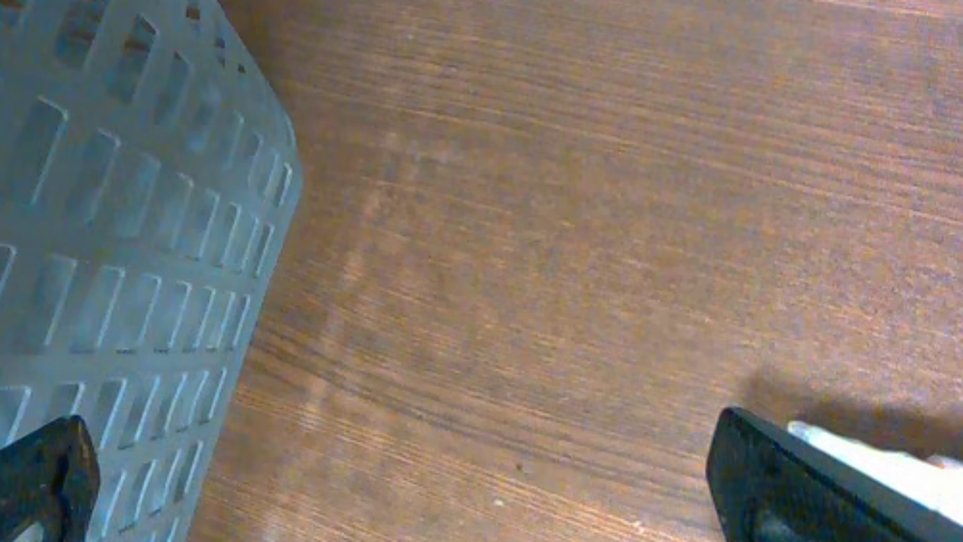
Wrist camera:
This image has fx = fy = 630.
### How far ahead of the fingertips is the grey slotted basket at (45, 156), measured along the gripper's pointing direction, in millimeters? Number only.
77

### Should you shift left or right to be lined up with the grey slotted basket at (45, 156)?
left

